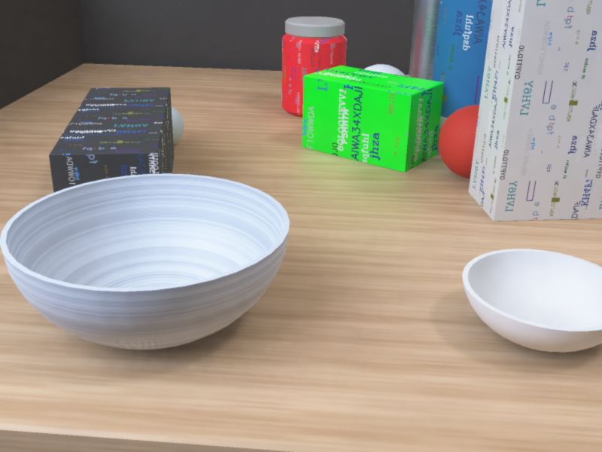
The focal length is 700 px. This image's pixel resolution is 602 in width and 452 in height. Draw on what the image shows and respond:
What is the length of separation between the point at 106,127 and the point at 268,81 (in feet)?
1.588

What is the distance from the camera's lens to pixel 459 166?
24.57 inches

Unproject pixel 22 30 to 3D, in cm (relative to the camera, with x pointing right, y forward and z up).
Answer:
(-34.6, 87.5, 24.3)

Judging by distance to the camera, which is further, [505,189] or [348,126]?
[348,126]

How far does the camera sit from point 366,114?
0.662 m

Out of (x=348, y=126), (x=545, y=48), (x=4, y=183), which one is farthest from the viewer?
(x=348, y=126)

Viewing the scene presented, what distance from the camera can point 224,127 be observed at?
0.780m

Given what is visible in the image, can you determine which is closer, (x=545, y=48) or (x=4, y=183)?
(x=545, y=48)

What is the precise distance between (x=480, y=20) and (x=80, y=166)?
1.243 ft

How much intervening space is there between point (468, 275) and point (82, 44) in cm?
83.8

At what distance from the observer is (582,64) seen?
0.512 meters

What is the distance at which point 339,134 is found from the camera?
688 millimetres

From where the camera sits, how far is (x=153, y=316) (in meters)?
0.336

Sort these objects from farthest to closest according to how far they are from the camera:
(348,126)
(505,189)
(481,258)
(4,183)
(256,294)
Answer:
(348,126) > (4,183) > (505,189) > (481,258) > (256,294)

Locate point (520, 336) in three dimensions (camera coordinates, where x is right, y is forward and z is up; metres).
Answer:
(0.117, 0.375, -0.059)

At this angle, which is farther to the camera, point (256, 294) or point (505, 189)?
point (505, 189)

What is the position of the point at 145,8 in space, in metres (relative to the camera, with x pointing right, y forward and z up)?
(-0.231, 1.044, 0.323)

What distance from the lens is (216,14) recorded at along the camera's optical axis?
1.039m

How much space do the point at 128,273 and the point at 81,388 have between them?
0.110 meters

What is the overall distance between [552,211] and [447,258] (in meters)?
0.119

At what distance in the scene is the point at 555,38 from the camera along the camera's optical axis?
1.648 feet

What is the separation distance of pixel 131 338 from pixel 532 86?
342 mm

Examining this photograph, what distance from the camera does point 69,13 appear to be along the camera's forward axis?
1013 mm
